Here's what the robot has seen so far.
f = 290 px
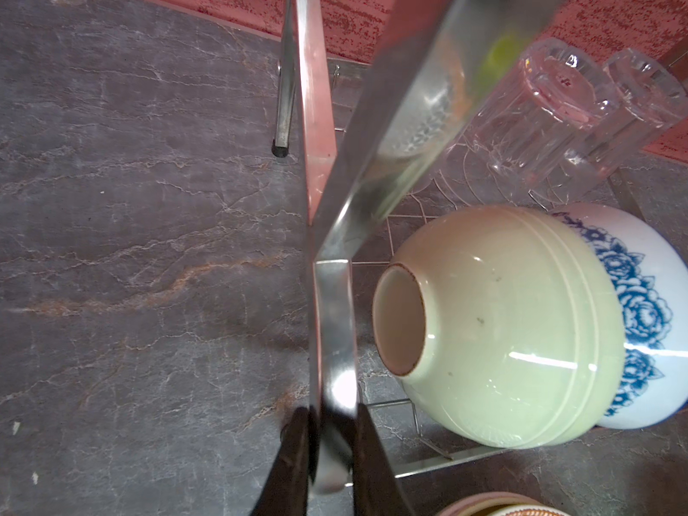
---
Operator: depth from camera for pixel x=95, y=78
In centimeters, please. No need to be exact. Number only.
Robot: 25
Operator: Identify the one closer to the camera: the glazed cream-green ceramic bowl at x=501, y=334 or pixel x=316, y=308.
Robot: pixel x=316, y=308
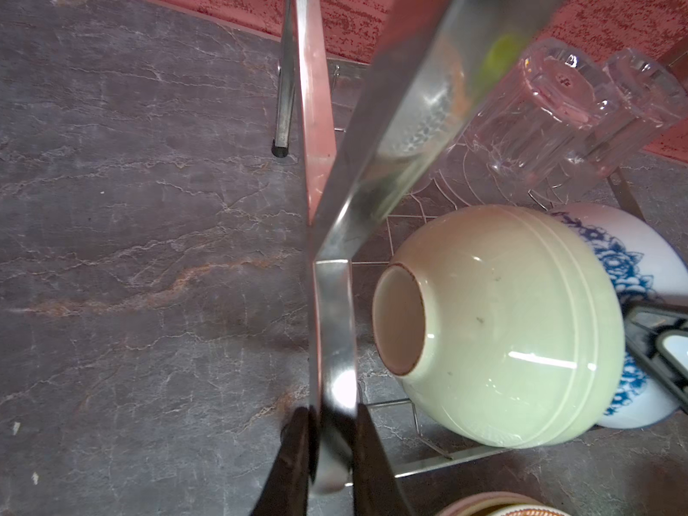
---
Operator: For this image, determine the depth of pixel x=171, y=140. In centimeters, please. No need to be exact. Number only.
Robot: 25
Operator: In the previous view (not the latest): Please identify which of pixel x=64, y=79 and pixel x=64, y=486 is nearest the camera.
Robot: pixel x=64, y=486
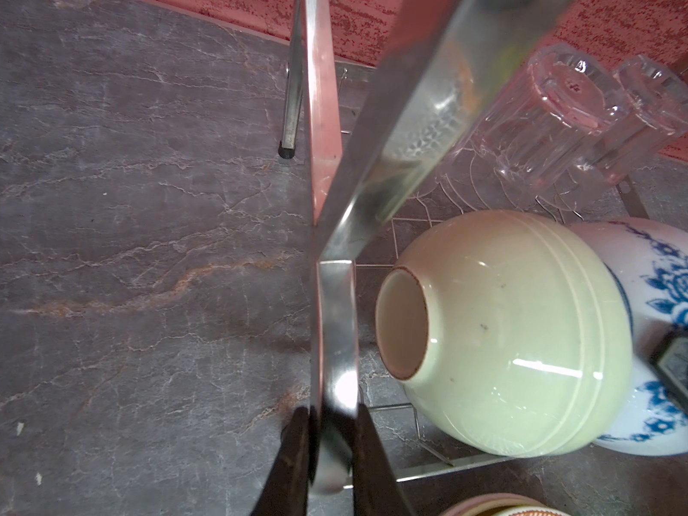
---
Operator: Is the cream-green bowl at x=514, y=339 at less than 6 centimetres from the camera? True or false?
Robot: False
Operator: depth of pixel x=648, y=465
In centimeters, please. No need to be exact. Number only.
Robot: 28
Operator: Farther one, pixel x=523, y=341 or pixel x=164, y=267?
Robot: pixel x=164, y=267
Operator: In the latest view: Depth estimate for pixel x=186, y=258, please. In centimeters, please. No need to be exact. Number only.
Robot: 22
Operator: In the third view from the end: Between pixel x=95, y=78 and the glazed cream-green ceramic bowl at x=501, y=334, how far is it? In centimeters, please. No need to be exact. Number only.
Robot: 36
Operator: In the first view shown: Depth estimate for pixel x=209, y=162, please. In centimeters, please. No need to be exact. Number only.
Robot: 25
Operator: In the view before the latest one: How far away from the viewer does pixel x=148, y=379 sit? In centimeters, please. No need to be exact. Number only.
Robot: 19
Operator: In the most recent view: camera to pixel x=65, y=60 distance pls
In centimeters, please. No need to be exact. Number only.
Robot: 25
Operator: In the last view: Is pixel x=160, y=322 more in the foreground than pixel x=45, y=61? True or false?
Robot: True
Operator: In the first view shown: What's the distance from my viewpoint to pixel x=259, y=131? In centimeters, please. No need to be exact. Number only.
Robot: 28
